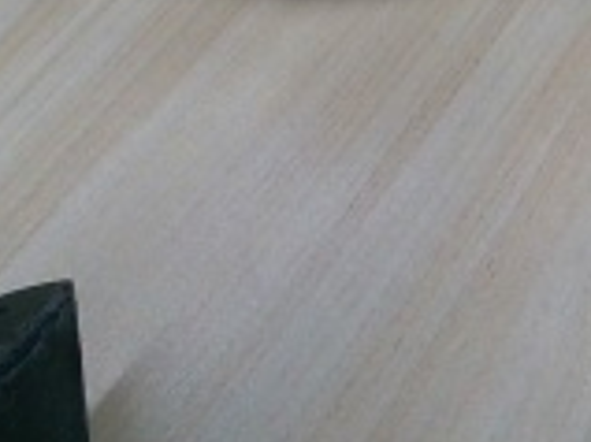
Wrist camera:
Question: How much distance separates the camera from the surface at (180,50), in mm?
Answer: 138 mm.

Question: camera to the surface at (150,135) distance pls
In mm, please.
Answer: 128 mm.

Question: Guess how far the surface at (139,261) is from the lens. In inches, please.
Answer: 4.6 in.

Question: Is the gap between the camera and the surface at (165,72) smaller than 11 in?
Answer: Yes.

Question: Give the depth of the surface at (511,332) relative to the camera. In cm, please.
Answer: 10.8 cm.

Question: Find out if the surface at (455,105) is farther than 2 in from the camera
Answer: Yes.

